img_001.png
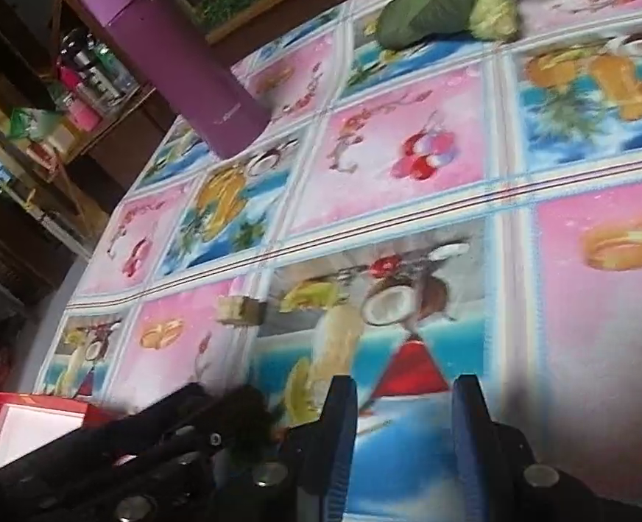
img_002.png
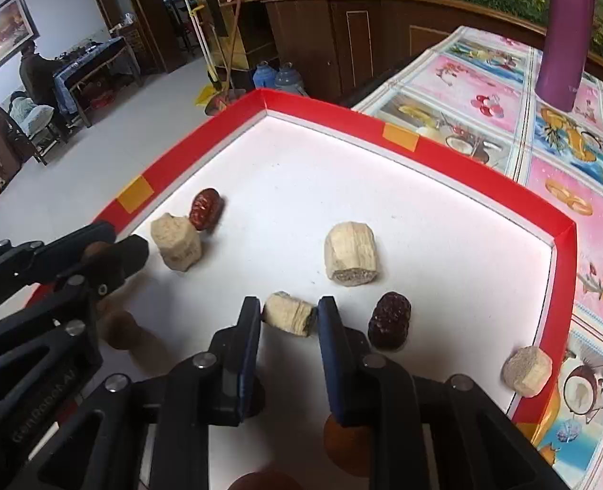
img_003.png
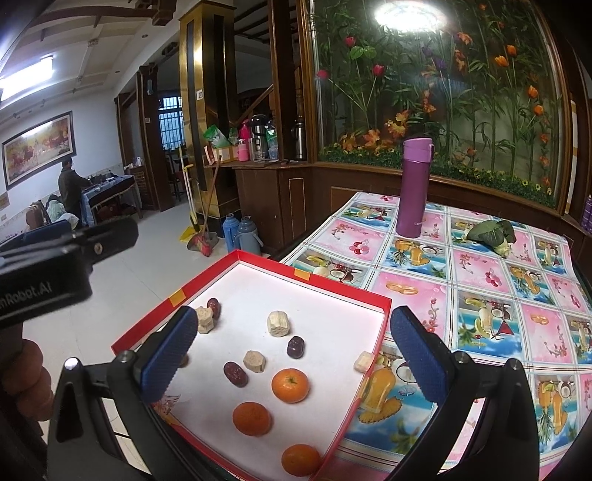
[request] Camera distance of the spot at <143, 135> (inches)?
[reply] 107.3
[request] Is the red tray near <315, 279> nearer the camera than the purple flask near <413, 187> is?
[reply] yes
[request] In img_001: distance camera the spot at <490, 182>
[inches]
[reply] 8.0
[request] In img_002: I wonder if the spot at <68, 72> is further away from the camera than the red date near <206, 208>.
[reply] yes
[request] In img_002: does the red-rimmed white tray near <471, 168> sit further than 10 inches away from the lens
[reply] no
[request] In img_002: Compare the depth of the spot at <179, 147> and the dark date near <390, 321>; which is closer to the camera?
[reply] dark date near <390, 321>
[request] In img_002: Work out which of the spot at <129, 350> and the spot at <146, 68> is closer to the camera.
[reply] spot at <129, 350>
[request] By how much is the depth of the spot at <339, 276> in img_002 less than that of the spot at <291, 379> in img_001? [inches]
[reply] 2.7
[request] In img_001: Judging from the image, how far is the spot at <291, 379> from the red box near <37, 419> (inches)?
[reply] 11.6
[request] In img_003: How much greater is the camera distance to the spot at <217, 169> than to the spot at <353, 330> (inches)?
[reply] 59.6
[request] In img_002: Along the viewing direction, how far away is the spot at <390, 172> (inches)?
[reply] 7.4
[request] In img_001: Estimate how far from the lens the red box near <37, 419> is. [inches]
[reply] 13.2
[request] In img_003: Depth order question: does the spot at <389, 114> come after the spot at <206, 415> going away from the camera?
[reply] yes
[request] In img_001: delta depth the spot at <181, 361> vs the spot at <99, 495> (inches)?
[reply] 5.8
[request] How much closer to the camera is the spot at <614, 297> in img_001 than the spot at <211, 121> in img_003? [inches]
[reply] 65.4
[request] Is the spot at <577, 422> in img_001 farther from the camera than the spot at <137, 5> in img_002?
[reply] no
